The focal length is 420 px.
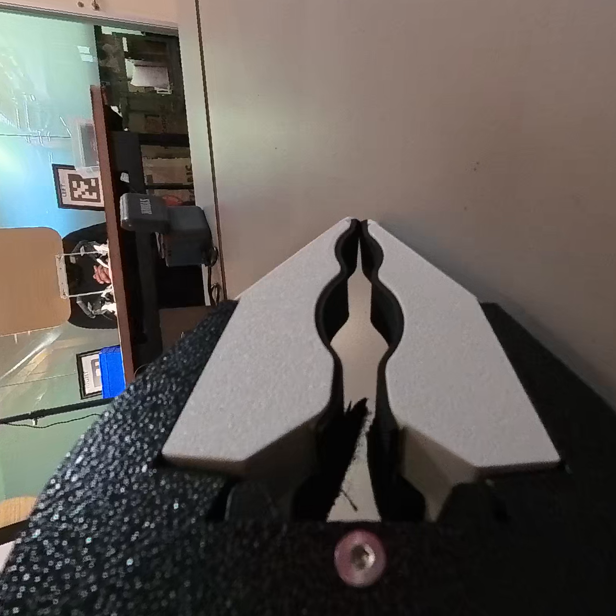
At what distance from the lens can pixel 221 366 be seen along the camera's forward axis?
83 mm

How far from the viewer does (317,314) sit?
3.68 inches

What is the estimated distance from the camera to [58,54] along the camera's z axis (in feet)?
11.084

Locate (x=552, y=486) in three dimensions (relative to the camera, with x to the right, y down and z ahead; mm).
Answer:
(36, 25, 60)

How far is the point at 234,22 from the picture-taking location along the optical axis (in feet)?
0.964

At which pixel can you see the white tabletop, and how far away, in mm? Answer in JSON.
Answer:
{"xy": [561, 35], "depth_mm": 71}

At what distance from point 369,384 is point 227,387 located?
0.101 meters

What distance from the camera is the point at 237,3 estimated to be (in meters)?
0.279

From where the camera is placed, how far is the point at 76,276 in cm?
192.5

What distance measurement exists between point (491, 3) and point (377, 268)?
0.224 feet

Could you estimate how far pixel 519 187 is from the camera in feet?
0.282

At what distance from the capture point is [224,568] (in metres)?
0.054

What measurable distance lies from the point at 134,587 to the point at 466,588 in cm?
3.7

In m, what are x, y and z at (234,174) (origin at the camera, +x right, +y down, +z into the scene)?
(-0.057, -0.113, 0.349)

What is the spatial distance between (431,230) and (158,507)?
0.306 ft
